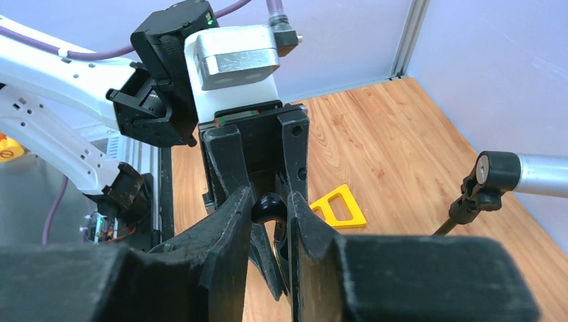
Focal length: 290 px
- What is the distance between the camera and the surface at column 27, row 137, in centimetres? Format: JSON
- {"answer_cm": 38.8}
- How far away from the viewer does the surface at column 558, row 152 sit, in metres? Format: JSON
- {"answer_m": 0.499}
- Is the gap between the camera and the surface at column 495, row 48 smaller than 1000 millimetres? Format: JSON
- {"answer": true}
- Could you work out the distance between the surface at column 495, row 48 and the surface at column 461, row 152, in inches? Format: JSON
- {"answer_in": 9.1}
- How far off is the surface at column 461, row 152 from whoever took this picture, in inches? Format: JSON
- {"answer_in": 26.5}
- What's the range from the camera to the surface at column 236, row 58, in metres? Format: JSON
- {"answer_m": 0.150}
